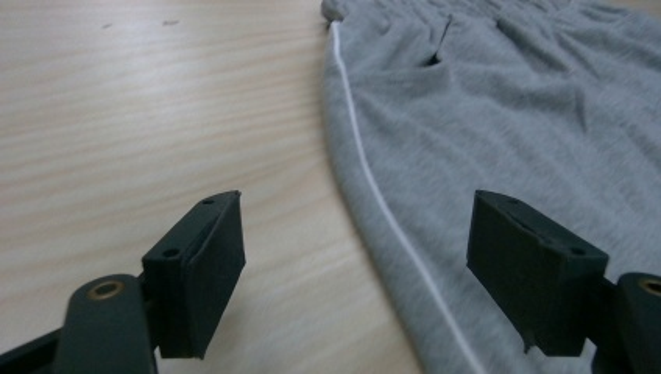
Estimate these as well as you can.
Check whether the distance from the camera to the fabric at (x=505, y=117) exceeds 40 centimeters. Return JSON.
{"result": false}
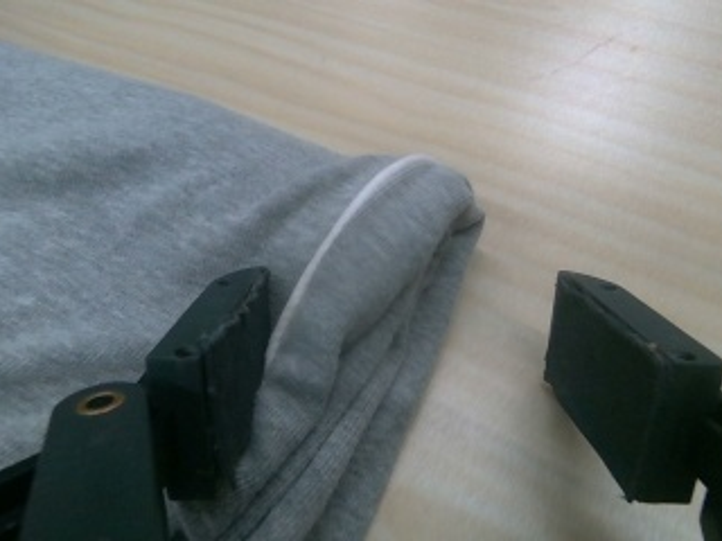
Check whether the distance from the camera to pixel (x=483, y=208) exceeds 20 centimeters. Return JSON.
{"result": false}
